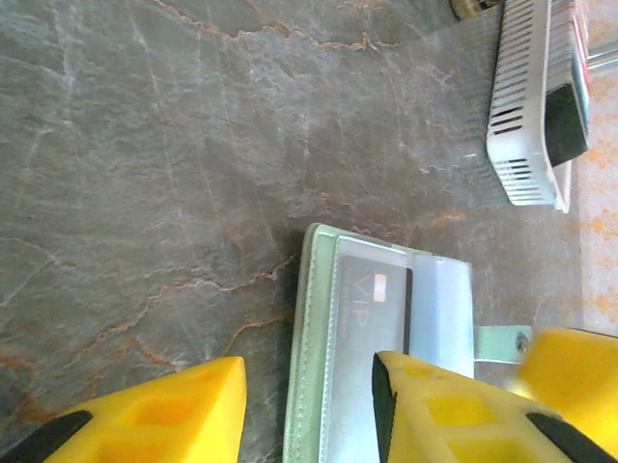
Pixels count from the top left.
<question>Which is closer: the surface at (126, 129), the surface at (323, 296)? Tell me briefly.</question>
<answer>The surface at (126, 129), it seems.</answer>
<question>Give me the depth of the surface at (130, 217). Tell me briefly.</question>
<answer>Approximately 9.2 cm.</answer>
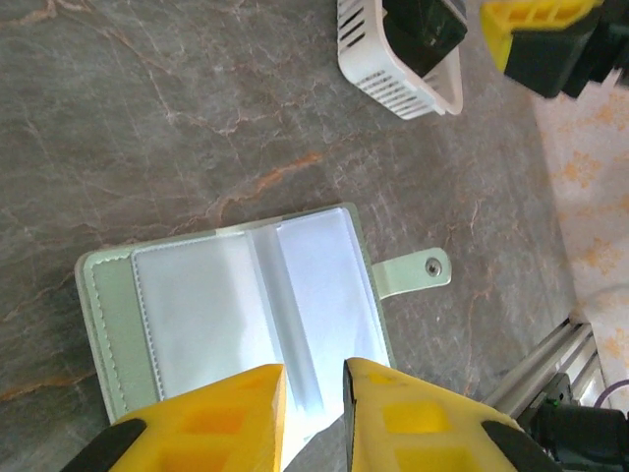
<question>Which is closer: the surface at (204, 16), the surface at (295, 119)? Tell me briefly.</question>
<answer>The surface at (204, 16), it seems.</answer>
<question>Give me the depth of the surface at (392, 213). Tell me briefly.</question>
<answer>Approximately 26.7 cm.</answer>
